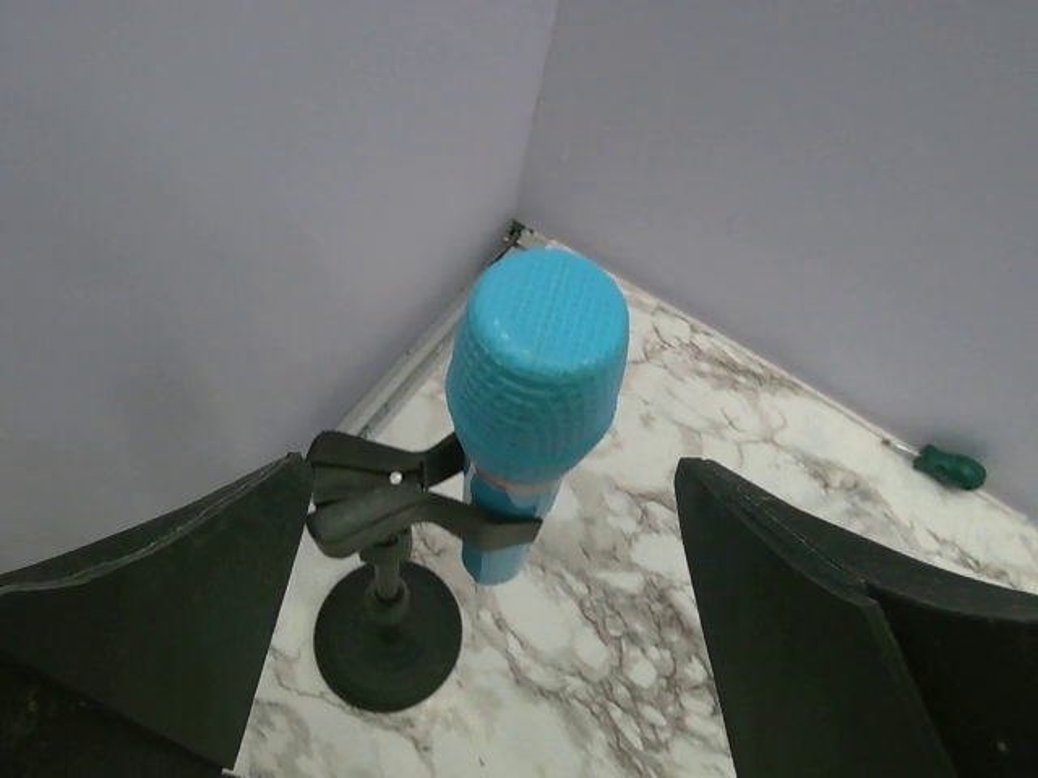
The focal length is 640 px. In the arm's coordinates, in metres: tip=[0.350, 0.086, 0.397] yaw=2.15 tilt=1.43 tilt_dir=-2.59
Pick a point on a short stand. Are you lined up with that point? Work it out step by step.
Short stand: at (380, 598)
Where the gripper would land if it went straight down: (423, 683)
Offset right in the image ≈ -0.032 m
Offset up in the image ≈ 0.026 m
Image right, in the arm's axes = (cos(yaw), sin(yaw)) = (cos(2.15), sin(2.15)) = (-0.547, 0.837)
Image up, in the arm's axes = (-sin(yaw), cos(yaw)) = (-0.837, -0.547)
Move = offset right × image right + offset up × image up = -0.032 × (-0.547, 0.837) + 0.026 × (-0.837, -0.547) = (-0.004, -0.041) m
New position = tip + move = (0.350, 0.086) + (-0.004, -0.041) = (0.346, 0.045) m
Length of the move = √((-0.004)² + (-0.041)²) = 0.041 m
Lined up (within 0.02 m)? 0.041 ≥ 0.02, so no
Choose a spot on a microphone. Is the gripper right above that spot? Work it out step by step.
Microphone: at (539, 360)
Where the gripper would land if it went straight down: (423, 683)
Offset right in the image ≈ 0.004 m
Offset up in the image ≈ 0.014 m
Image right, in the arm's axes = (cos(yaw), sin(yaw)) = (cos(2.15), sin(2.15)) = (-0.547, 0.837)
Image up, in the arm's axes = (-sin(yaw), cos(yaw)) = (-0.837, -0.547)
Move = offset right × image right + offset up × image up = 0.004 × (-0.547, 0.837) + 0.014 × (-0.837, -0.547) = (-0.014, -0.004) m
New position = tip + move = (0.350, 0.086) + (-0.014, -0.004) = (0.336, 0.082) m
Length of the move = √((-0.014)² + (-0.004)²) = 0.015 m
Lined up (within 0.02 m)? 0.015 < 0.02, so yes
